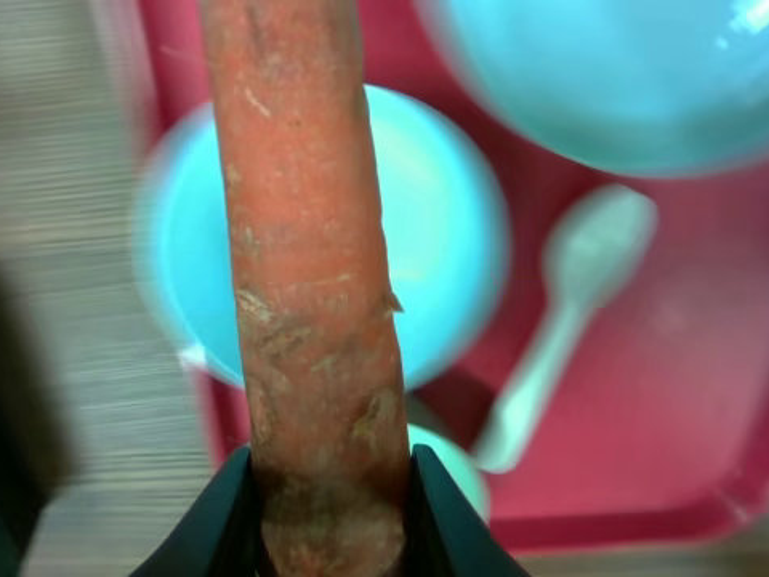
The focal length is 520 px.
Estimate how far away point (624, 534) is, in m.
0.301
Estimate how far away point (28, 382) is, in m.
0.260
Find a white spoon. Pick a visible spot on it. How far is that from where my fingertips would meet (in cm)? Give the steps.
Where the fingertips would meet: pixel (331, 474), depth ≈ 9.5 cm
White spoon: pixel (601, 238), depth ≈ 21.5 cm
Forward = object depth − fingertip depth = 21.5 − 9.5 = 12.0 cm
Right of the fingertips ≈ 11.1 cm
Down from the fingertips ≈ -5.5 cm
Straight-line distance = √(forward² + right² + down²) = √(12.0² + 11.1² + (-5.5)²) = 17.2 cm
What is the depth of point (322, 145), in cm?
6.8
